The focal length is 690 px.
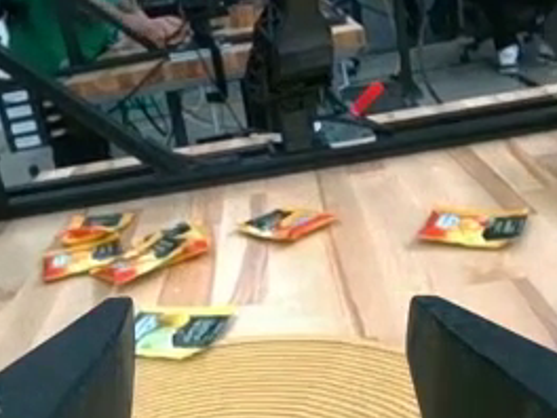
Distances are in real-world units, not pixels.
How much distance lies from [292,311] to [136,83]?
4.328 ft

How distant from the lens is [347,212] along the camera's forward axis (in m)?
0.637

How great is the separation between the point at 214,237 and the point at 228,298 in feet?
0.412

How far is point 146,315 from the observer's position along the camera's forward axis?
0.502 meters

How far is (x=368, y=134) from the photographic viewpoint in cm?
78.5

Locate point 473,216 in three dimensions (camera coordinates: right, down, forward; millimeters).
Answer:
(157, 6, 575)

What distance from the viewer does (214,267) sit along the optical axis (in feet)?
1.857

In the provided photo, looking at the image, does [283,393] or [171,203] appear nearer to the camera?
[283,393]

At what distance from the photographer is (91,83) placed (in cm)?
176.8

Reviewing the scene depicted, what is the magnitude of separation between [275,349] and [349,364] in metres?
0.051

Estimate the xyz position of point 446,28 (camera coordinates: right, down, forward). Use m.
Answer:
(1.160, -1.262, 4.934)

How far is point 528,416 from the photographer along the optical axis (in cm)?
7.5

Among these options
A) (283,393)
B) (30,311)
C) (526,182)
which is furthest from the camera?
(526,182)

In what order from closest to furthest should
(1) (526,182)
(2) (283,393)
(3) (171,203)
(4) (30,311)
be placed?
(2) (283,393) < (4) (30,311) < (1) (526,182) < (3) (171,203)

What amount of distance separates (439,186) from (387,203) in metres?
0.058

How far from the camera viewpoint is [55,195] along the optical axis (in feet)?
2.546

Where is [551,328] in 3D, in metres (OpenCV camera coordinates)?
(0.160, 0.070, 0.418)

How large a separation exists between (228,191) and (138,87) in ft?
3.346

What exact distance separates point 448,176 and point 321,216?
5.66 inches

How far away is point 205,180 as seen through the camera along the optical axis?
77.2 centimetres

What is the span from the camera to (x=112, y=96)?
170.7cm

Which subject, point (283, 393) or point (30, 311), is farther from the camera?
point (30, 311)

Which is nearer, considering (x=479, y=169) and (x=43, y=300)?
(x=43, y=300)
